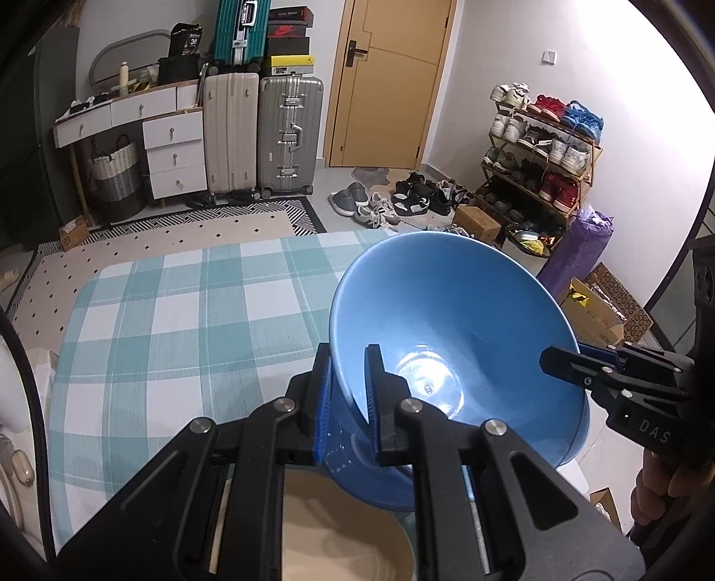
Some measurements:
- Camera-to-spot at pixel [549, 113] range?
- 114.4 centimetres.
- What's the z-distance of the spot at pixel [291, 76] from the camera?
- 140.5 centimetres.
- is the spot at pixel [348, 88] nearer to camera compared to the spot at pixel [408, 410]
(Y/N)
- N.
